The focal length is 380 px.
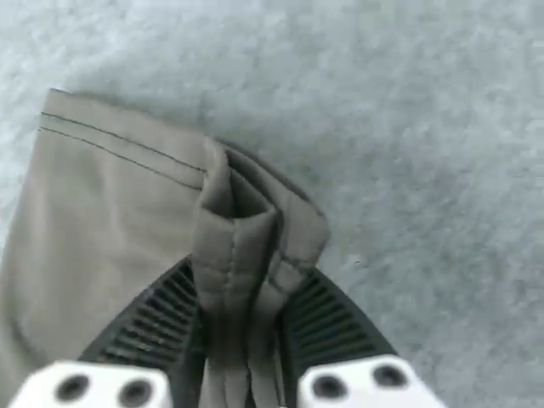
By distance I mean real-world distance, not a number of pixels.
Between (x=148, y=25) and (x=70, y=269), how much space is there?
11.8cm

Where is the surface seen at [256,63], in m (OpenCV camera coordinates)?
(-0.005, -0.061, 0.175)

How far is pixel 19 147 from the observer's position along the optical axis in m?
0.191

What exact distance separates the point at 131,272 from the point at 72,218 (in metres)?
0.037

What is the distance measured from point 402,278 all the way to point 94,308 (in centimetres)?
13.9

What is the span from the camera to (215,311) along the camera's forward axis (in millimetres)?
107

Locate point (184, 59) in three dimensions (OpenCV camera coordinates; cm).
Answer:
(-3.9, -6.4, 17.9)

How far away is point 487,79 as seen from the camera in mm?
165

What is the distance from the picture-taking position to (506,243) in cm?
16.7

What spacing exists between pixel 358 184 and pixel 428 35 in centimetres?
7.0

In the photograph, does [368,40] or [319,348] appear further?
[368,40]

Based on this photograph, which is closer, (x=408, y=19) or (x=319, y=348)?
(x=319, y=348)

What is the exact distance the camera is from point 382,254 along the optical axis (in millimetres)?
173

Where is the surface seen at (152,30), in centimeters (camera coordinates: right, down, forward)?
(-5.3, -7.8, 18.0)

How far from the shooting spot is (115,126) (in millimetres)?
169

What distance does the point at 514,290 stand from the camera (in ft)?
0.549

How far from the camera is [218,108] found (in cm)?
17.8

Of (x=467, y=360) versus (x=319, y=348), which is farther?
(x=467, y=360)

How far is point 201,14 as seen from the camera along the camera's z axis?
17.7 cm

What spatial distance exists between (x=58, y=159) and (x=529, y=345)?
0.223 metres
